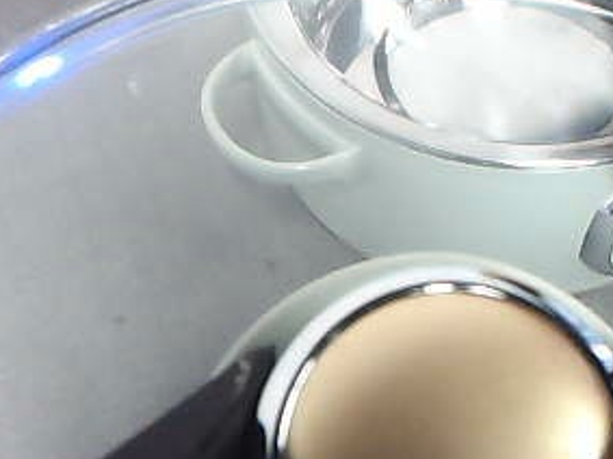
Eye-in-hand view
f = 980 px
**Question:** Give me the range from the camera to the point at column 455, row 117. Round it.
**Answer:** 45 cm.

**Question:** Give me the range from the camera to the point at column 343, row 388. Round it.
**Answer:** 11 cm.

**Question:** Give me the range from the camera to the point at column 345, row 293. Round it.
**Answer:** 12 cm.

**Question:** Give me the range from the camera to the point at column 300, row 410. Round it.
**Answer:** 11 cm.

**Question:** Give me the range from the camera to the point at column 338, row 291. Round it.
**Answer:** 12 cm.

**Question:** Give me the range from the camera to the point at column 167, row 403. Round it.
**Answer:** 46 cm.

